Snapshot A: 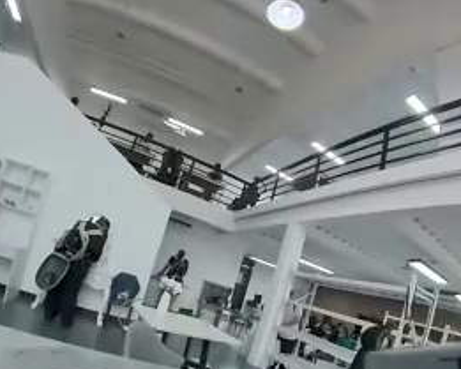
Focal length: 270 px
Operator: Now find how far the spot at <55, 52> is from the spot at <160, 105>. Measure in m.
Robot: That's roughly 3.53 meters.
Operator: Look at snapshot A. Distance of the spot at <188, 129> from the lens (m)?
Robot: It's about 9.58 meters away.
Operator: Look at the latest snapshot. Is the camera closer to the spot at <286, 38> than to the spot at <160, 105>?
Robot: yes
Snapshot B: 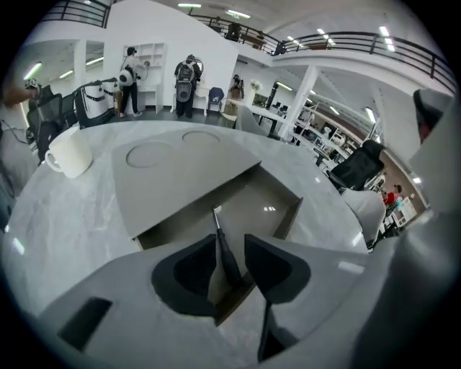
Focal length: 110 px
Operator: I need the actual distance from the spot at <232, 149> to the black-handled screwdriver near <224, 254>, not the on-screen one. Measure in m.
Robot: That's roughly 0.19 meters.
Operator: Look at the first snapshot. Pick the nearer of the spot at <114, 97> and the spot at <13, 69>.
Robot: The spot at <13, 69> is nearer.
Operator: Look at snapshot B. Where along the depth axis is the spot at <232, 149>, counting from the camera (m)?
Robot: Close to 0.22 meters.
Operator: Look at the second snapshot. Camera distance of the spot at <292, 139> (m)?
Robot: Approximately 3.32 meters.
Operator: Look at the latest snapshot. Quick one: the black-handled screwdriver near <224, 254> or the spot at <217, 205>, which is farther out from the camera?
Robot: The spot at <217, 205>, I'd say.
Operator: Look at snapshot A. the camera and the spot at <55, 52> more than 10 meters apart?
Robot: no
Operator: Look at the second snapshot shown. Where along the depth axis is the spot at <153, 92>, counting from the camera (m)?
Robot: The spot at <153, 92> sits about 2.22 meters away.
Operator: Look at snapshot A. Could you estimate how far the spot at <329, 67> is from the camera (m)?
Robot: It's 5.91 meters away.
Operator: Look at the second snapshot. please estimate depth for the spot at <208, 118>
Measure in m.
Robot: The spot at <208, 118> sits about 2.68 meters away.
